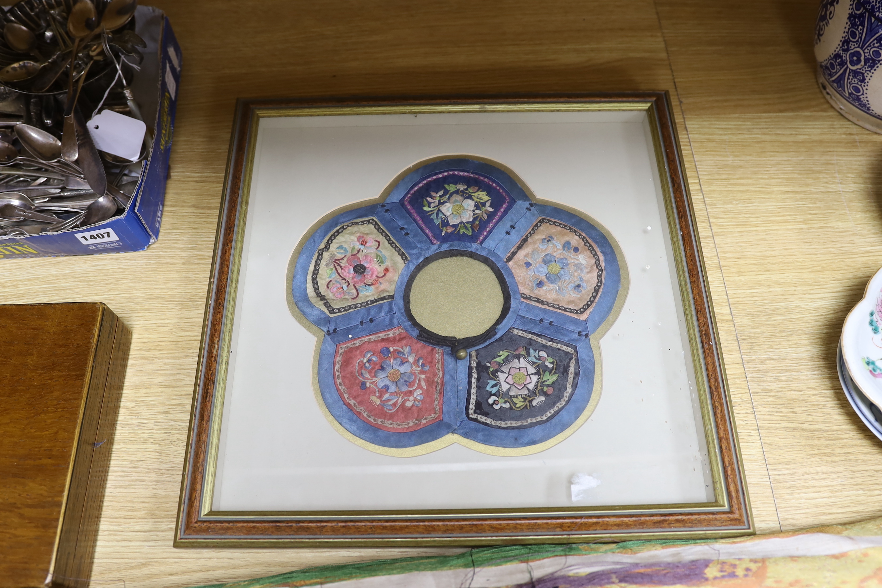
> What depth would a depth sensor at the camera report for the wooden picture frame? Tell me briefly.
Somewhere near 59.7 cm.
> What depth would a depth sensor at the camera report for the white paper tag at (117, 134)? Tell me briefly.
Somewhere near 68.1 cm.
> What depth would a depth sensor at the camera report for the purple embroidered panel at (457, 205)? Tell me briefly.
Somewhere near 71.4 cm.
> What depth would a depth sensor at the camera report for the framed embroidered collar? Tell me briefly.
Somewhere near 66.5 cm.
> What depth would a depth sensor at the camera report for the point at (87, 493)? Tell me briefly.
Somewhere near 61.0 cm.
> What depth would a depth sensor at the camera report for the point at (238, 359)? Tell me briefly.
Somewhere near 65.7 cm.
